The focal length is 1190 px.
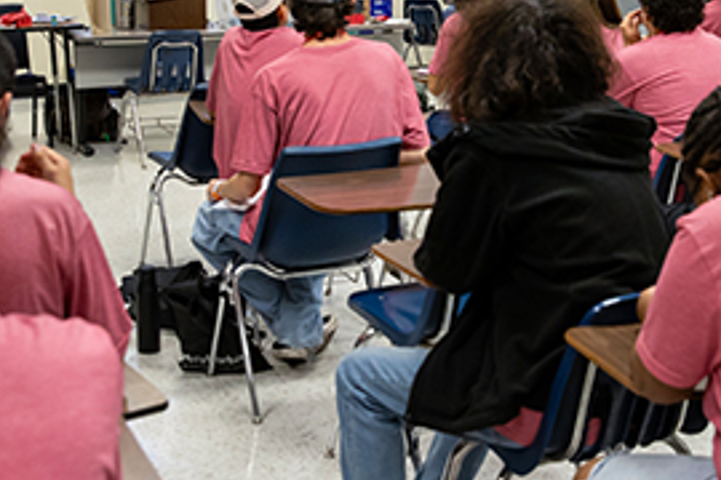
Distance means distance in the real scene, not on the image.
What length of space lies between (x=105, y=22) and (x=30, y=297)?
5813 mm

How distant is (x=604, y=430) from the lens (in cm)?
215

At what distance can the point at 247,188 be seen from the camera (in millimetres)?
3329

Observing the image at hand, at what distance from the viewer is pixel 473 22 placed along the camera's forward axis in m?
2.20

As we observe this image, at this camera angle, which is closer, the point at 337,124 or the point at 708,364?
the point at 708,364

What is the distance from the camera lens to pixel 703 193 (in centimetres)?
184

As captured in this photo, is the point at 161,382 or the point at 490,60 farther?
the point at 161,382

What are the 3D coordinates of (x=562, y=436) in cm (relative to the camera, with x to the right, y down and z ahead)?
(35, 34, 209)

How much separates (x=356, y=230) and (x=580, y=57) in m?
1.28

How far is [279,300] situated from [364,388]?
1311 millimetres

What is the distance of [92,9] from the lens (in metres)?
7.49

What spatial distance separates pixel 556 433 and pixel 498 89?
0.61m

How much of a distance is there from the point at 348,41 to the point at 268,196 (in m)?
0.56

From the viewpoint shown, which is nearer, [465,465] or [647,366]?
[647,366]

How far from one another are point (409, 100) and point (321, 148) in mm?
446

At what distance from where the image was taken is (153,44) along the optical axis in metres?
6.64

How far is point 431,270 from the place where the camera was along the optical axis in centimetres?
211

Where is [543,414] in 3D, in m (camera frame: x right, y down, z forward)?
(0.32, 0.30, 2.08)

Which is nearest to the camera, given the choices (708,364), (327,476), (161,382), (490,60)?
(708,364)

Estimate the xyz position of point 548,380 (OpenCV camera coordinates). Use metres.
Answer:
(0.33, 0.24, 2.07)

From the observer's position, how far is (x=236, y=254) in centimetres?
357

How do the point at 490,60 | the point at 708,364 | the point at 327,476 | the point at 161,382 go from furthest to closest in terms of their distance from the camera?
1. the point at 161,382
2. the point at 327,476
3. the point at 490,60
4. the point at 708,364

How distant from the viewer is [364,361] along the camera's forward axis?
7.70 ft
